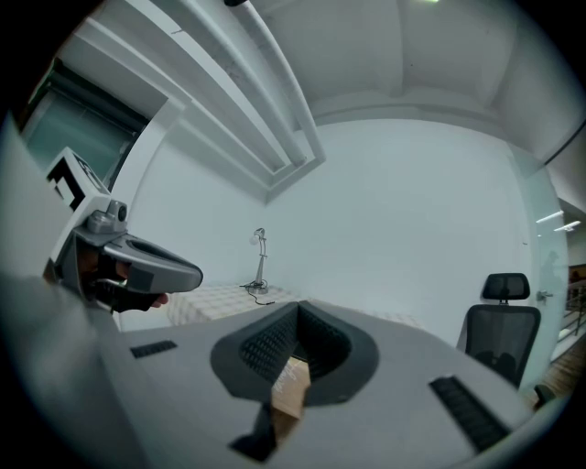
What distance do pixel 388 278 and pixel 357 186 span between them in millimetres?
676

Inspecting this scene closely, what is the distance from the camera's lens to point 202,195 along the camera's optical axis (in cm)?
74.4

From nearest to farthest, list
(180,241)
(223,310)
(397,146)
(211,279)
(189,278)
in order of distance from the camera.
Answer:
(189,278), (223,310), (180,241), (211,279), (397,146)

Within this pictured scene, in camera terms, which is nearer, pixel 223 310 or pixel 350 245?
pixel 223 310

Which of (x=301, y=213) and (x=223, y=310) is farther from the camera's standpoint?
(x=301, y=213)

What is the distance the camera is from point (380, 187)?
2.879ft

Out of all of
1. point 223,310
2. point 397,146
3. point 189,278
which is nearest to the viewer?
point 189,278

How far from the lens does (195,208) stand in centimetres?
70.8

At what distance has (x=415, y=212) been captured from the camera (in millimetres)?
743

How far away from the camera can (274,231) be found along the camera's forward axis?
1.156 meters

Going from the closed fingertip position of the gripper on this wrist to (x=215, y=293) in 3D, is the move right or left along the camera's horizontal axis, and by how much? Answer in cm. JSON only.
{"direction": "left", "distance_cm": 44.0}

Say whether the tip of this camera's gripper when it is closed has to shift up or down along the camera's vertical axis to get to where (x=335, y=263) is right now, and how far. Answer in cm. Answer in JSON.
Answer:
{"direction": "down", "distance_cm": 14.9}

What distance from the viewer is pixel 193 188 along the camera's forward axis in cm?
68.8

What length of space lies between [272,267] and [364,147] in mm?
1278

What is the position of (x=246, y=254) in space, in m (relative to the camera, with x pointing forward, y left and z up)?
(1.080, 0.415, -0.172)

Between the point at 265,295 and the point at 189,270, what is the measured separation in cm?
78.7

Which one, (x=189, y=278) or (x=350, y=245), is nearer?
(x=189, y=278)

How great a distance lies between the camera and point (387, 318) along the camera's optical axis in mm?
603

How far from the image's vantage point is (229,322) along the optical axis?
2.41 inches

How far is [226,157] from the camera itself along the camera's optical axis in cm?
87.2

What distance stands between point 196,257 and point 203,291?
21.6cm

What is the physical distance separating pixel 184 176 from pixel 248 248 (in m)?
0.700

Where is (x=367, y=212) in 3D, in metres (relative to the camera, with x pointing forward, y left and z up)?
(0.880, -0.481, 0.145)

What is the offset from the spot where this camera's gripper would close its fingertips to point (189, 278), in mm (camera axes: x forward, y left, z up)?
(14, 107, 5)

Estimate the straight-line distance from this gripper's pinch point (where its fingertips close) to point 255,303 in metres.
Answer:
0.663

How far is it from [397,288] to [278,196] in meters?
1.158

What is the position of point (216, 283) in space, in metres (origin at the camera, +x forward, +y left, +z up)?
(0.827, 0.550, -0.342)
